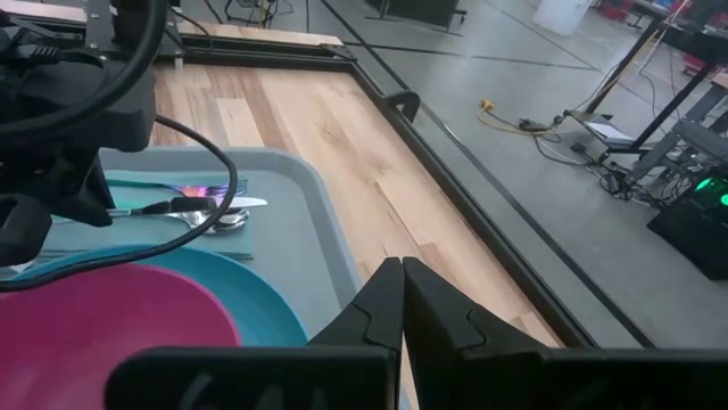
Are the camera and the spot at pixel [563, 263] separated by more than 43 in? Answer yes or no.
yes

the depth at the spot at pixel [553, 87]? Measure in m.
about 3.895 m

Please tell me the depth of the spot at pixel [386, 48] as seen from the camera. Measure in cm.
about 348.1 cm

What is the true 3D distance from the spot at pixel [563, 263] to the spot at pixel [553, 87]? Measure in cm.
about 266.6 cm

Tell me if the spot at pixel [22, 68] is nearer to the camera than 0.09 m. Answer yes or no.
no

